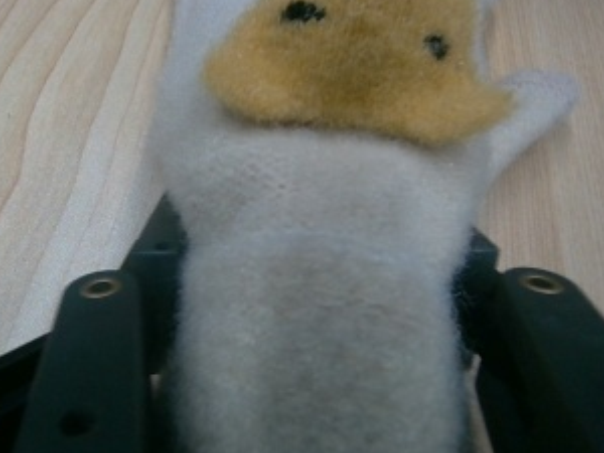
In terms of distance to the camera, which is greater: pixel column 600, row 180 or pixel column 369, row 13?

Pixel column 600, row 180.

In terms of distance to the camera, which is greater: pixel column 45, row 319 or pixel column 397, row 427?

Pixel column 45, row 319.

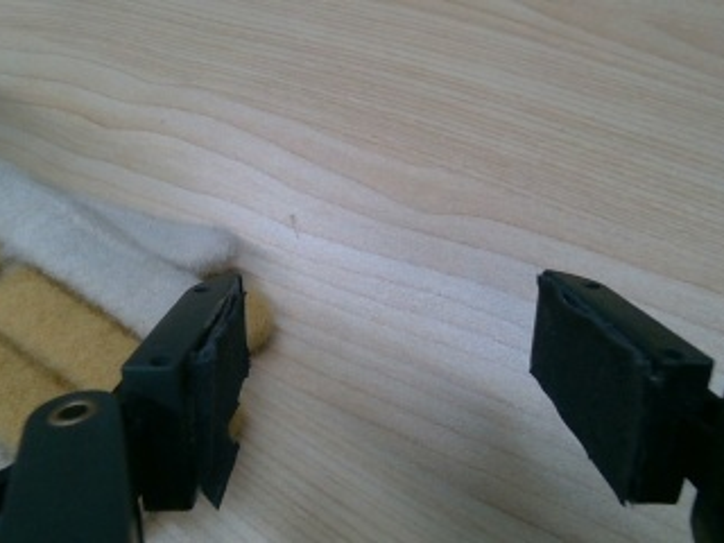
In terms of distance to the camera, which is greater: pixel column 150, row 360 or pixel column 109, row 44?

Pixel column 109, row 44.

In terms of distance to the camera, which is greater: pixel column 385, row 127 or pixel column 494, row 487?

Pixel column 385, row 127.

